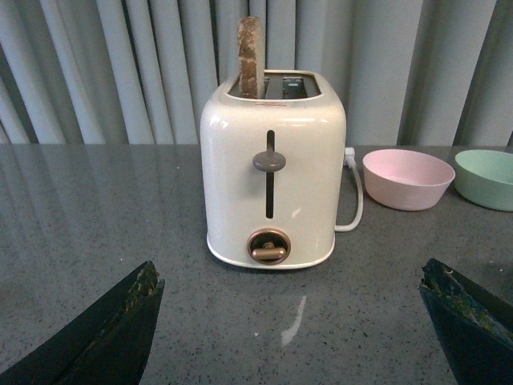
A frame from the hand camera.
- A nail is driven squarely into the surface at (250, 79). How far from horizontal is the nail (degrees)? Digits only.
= 12
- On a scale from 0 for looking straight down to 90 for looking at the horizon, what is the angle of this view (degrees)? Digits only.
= 61
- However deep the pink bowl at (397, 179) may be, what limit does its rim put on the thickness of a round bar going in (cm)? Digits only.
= 11.1
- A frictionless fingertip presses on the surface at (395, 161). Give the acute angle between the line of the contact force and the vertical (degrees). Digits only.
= 70
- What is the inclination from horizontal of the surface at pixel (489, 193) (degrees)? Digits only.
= 74
